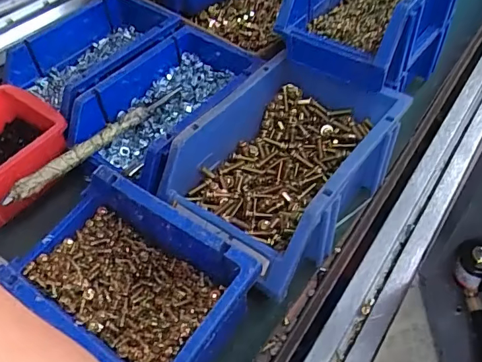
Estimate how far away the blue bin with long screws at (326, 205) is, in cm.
36.8
